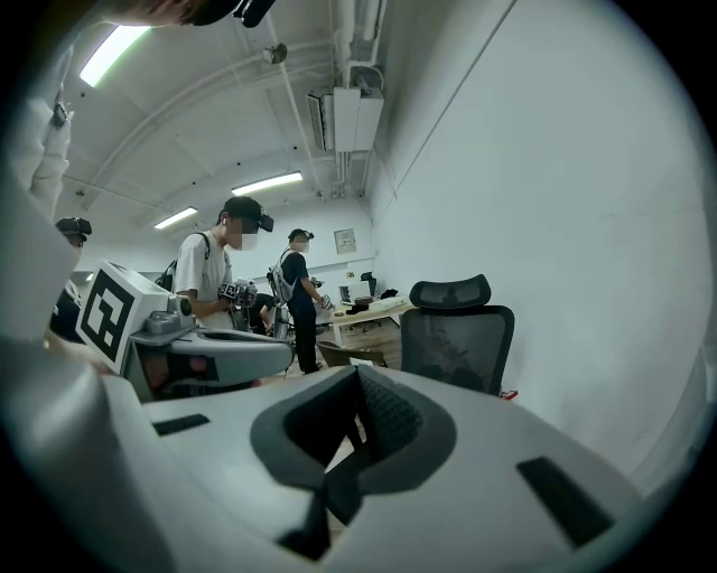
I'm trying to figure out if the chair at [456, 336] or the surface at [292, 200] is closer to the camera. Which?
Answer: The chair at [456, 336]
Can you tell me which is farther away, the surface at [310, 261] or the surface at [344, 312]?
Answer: The surface at [310, 261]
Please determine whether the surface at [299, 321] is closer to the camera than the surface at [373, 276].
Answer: Yes
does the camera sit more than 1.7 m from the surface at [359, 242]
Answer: Yes
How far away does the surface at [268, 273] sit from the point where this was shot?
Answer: Roughly 1.66 m
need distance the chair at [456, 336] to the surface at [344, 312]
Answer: Roughly 1.17 m
